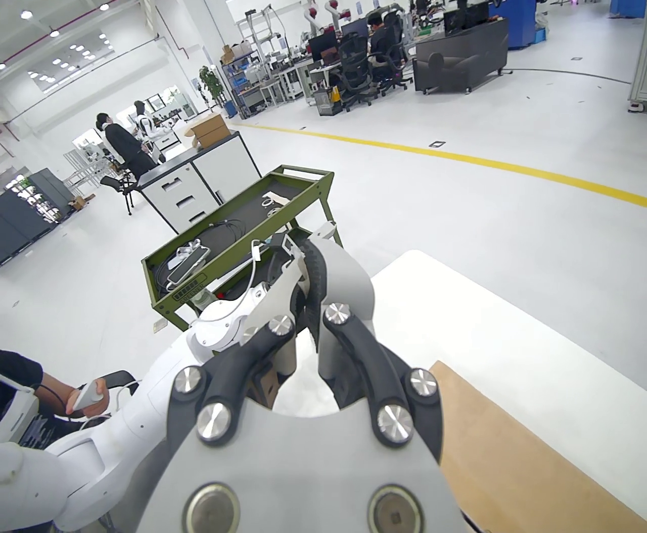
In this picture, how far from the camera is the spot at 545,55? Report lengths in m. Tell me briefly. Estimated at 2.91 metres.
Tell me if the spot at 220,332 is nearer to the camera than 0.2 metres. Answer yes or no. No
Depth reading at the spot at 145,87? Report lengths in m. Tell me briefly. Its depth is about 5.45 metres.
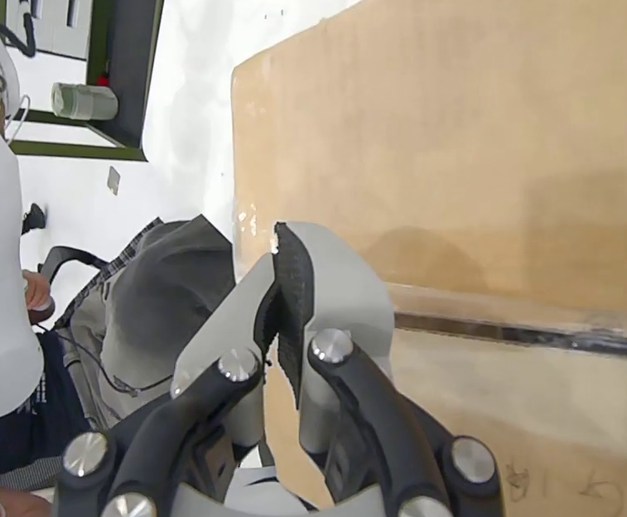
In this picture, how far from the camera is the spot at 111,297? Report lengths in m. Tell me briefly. Estimated at 0.65 metres.
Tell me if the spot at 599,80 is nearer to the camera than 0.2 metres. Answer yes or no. Yes
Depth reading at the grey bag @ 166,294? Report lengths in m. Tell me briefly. Its depth is about 0.61 metres.
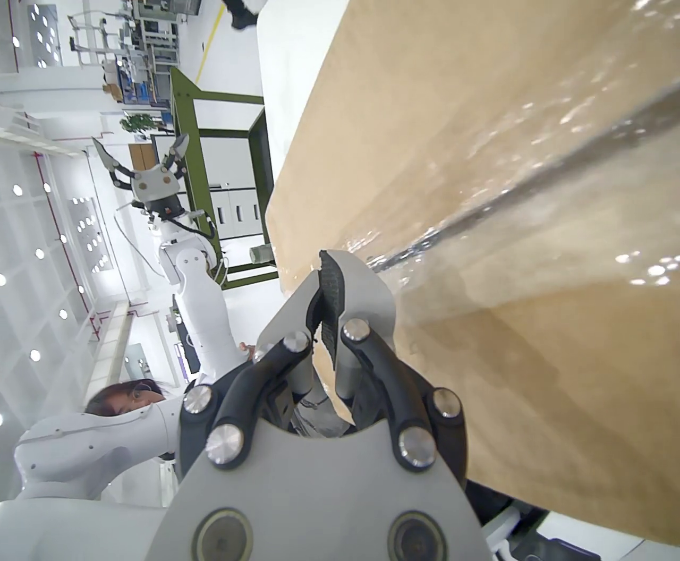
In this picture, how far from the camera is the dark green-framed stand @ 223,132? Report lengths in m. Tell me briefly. Estimated at 1.15 metres.
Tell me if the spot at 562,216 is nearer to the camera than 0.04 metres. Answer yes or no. No
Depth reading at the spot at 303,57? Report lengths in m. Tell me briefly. Its depth is about 0.41 metres.
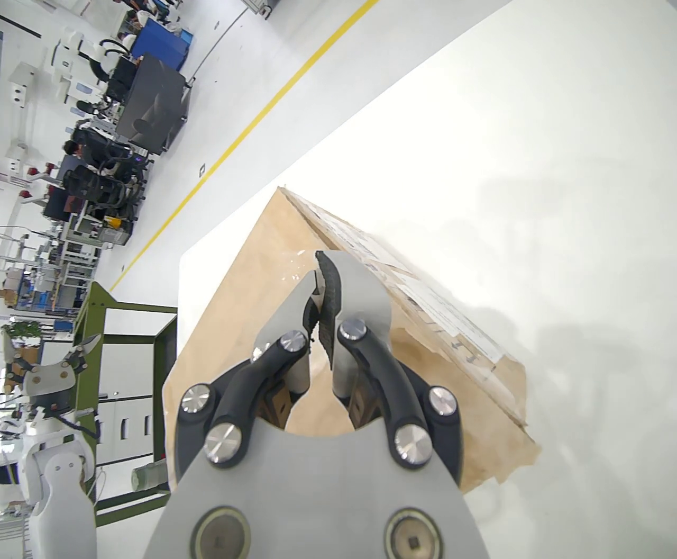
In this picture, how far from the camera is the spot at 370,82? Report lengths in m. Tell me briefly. Estimated at 1.23 metres.
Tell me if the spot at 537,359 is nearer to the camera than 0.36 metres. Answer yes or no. Yes
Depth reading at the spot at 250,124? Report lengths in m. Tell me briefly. Its depth is about 1.99 metres.
